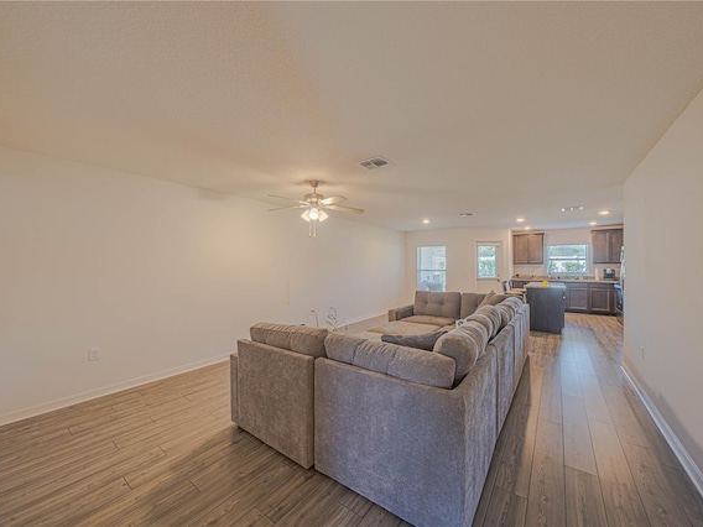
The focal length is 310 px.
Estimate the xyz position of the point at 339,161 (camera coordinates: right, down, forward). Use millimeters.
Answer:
(-102, -1002, 3076)

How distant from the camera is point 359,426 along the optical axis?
188 centimetres

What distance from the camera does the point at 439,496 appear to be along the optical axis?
61.8 inches

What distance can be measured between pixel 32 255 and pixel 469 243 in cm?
793

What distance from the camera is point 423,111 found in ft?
6.95

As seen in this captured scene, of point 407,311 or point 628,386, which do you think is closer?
point 628,386

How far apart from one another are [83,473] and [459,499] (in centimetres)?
247

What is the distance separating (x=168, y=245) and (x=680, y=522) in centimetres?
488

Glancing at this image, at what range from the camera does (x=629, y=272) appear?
3299mm

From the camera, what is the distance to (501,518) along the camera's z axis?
5.54ft

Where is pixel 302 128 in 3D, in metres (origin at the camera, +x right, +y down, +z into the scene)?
(-0.36, -1.03, 2.39)

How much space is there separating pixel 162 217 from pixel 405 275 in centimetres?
654

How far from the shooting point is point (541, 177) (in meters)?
3.50

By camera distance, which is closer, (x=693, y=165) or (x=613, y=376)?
(x=693, y=165)

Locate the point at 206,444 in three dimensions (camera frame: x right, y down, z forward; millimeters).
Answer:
(-1102, 1389, 2461)

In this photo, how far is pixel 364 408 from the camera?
6.10 ft

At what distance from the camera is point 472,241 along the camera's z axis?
26.6 ft

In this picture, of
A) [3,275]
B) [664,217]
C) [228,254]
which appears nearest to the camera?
[664,217]

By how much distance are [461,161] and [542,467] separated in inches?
102

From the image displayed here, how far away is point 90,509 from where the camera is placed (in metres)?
1.94

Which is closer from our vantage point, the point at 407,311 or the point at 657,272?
the point at 657,272

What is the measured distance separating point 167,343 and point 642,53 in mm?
4832

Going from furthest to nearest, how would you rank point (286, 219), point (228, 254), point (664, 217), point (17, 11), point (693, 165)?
point (286, 219), point (228, 254), point (664, 217), point (693, 165), point (17, 11)
